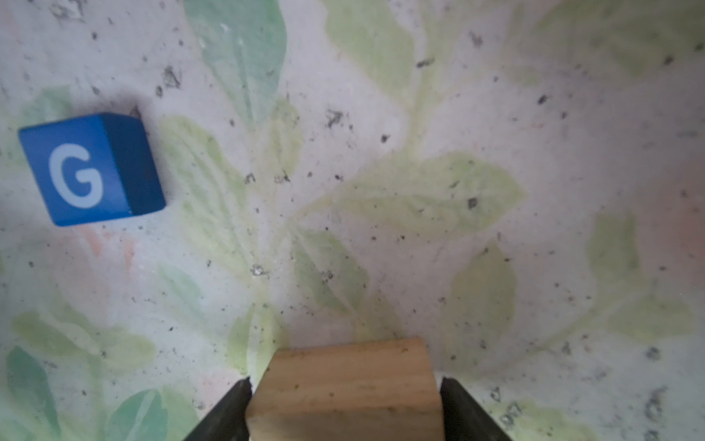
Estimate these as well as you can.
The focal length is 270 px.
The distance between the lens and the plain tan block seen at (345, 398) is 8 cm.
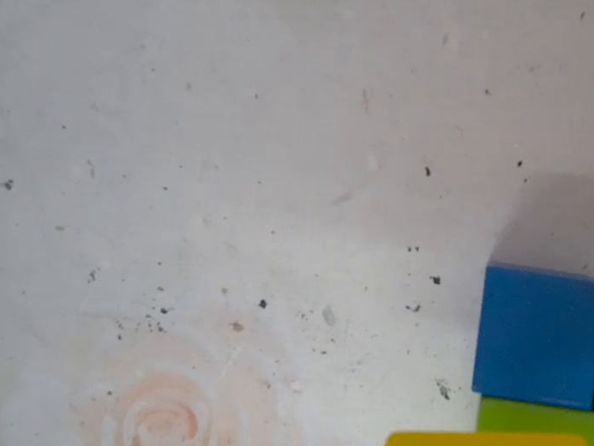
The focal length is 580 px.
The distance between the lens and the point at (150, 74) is 19 cm.
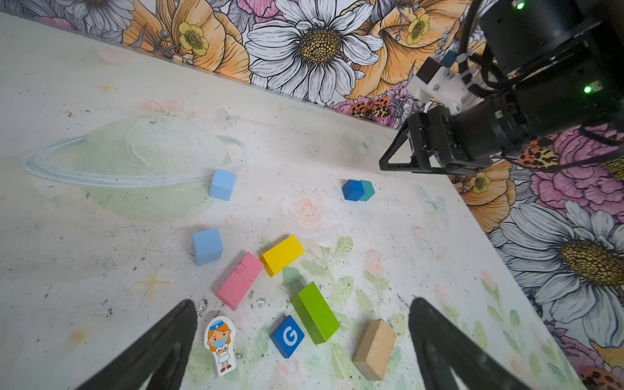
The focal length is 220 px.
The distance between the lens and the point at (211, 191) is 33 cm.
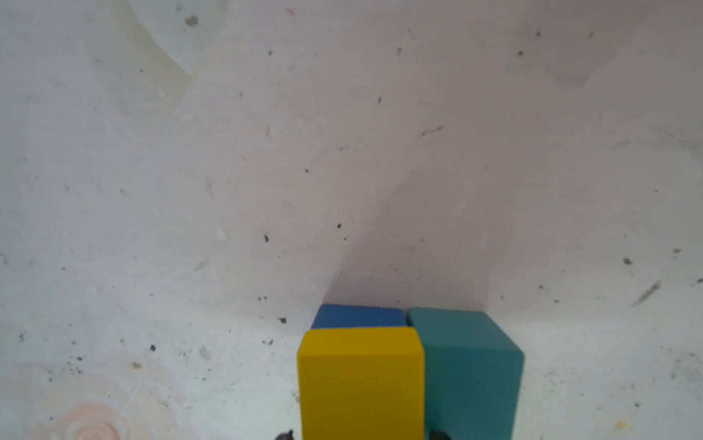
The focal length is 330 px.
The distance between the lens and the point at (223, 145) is 12 cm.
